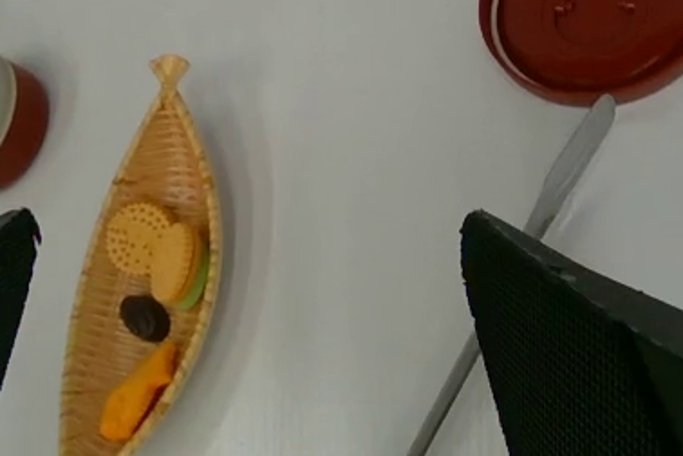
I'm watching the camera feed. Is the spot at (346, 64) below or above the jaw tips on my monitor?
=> above
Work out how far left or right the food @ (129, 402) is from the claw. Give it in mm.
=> 72 mm to the left
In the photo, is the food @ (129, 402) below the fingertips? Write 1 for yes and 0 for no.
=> 1
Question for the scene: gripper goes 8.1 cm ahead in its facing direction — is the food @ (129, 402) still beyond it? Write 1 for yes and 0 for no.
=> 0
